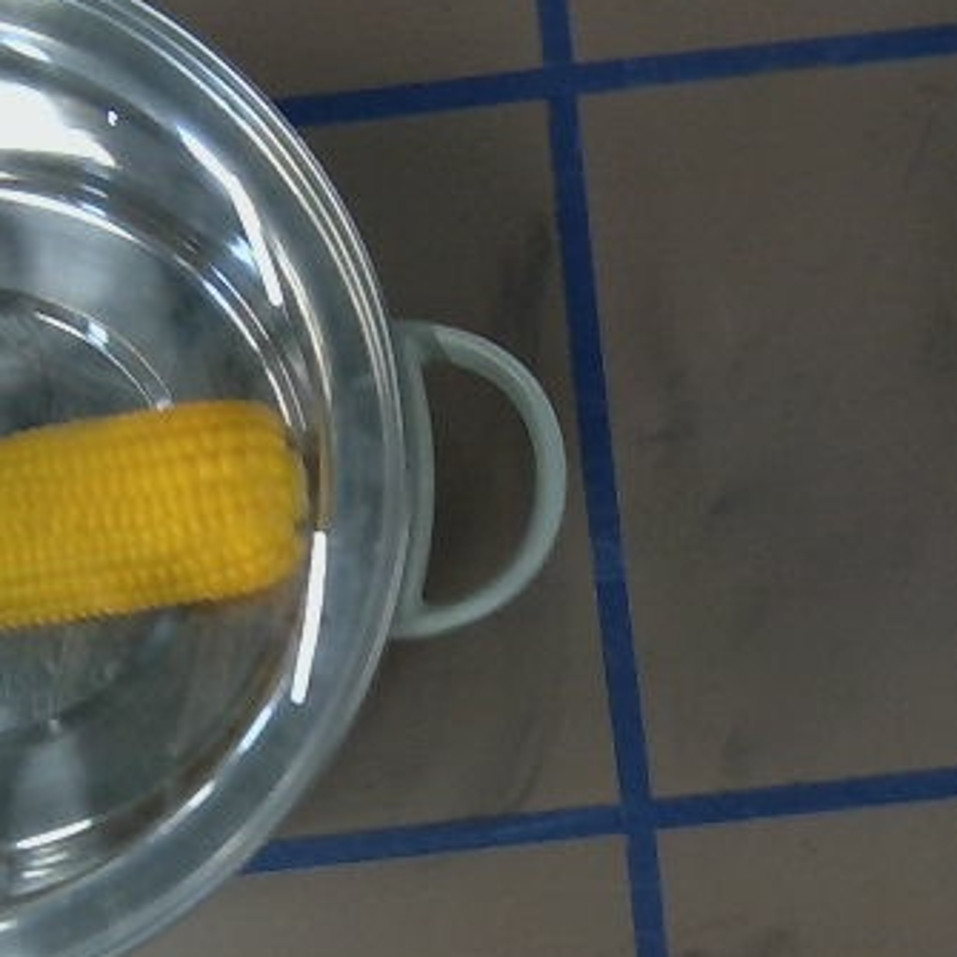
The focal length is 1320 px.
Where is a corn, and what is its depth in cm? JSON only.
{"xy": [164, 507], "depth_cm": 32.8}
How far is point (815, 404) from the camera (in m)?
0.417
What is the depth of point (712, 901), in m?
0.414
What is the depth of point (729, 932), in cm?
41.3
